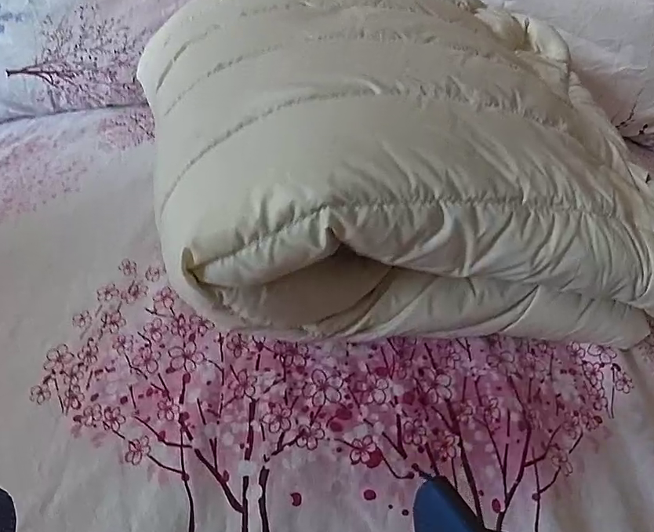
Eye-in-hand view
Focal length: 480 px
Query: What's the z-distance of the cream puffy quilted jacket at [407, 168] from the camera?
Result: I'd estimate 0.131 meters.
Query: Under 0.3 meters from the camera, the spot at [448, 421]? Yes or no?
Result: Yes
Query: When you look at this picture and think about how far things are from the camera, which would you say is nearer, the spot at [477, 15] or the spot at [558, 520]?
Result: The spot at [558, 520].
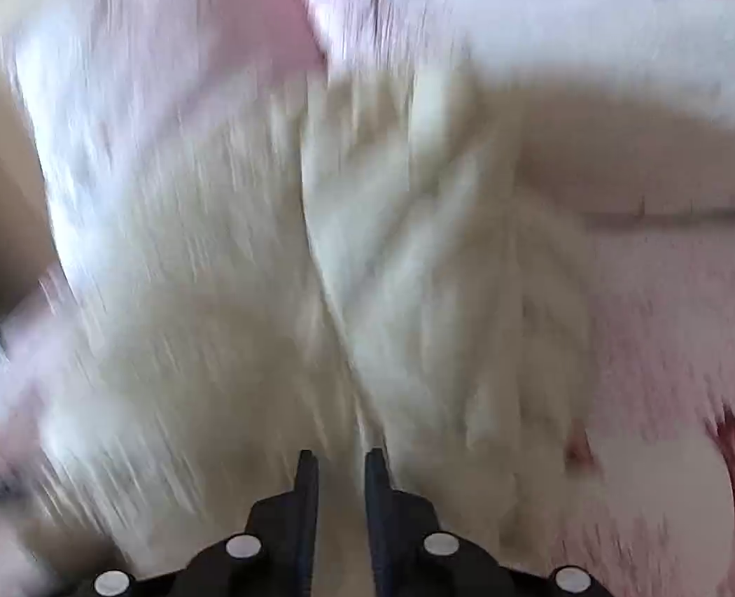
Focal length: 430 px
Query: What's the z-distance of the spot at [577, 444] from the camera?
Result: I'd estimate 0.211 meters.
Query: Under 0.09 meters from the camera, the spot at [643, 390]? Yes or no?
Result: No
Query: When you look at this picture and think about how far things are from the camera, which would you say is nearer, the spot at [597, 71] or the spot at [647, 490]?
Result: The spot at [647, 490].
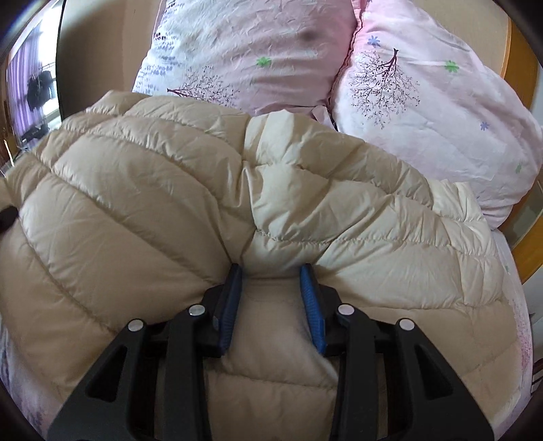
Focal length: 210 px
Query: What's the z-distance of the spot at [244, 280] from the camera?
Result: I'd estimate 0.121 meters.
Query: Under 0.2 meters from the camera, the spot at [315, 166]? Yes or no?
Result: Yes
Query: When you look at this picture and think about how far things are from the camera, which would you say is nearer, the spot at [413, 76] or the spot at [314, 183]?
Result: The spot at [314, 183].
